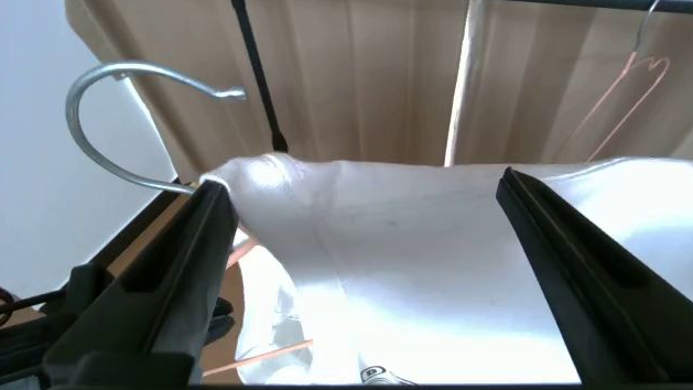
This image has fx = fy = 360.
camera to the spot at (404, 128) distance pls
(Unit: m) A rough figure will do. Answer in a sentence.
The depth is 0.95 m.
What's the range from the camera to the spot at (493, 19) (m)? A rough figure will do. Answer in a sentence.
It's about 0.64 m away.
How far off is the spot at (529, 105) from whoever took this picture (m)? A rough figure will do. Tell me briefly.
Depth: 0.74 m.
From where this photo was taken, how far away is the spot at (35, 84) (m)? A rough figure will do. Tell me briefly.
Estimated at 1.21 m.
If I'm looking through this camera, how far away is the spot at (140, 158) (m)? A rough figure will do. Tell me briefly.
1.70 m from the camera.
Please report the distance between the lens and the spot at (24, 31). (Unit: m) A rough figure will do. Tell me briefly.
1.13 m, roughly.
If I'm looking through this camera, how far away is the spot at (231, 44) (m)? A rough figure will do. Answer in a sentence.
It's 1.03 m away.
